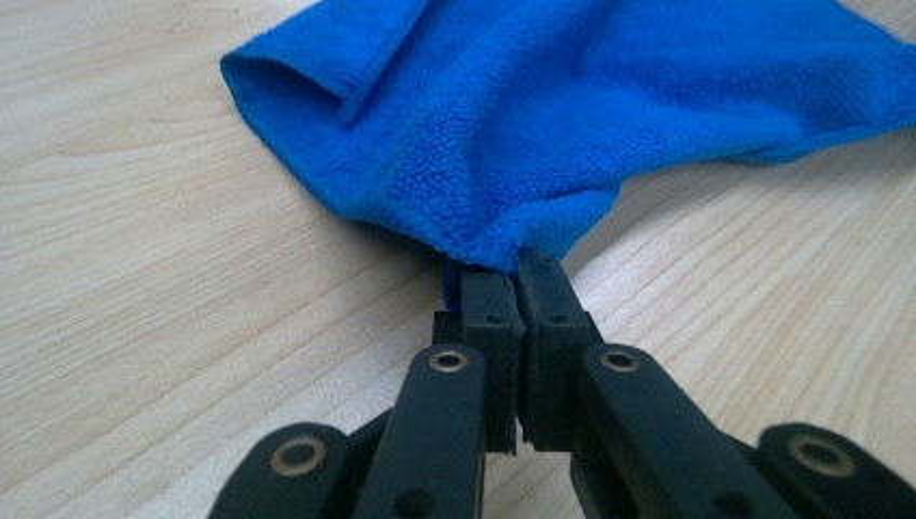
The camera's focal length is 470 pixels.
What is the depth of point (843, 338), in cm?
13.9
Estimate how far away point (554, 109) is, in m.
0.174
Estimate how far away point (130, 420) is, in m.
0.117
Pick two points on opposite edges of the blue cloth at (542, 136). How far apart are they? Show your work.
Physical span ≈ 22.0 cm
Edges: (260, 136), (871, 136)
Span in pixels = 871 − 260 = 611 px
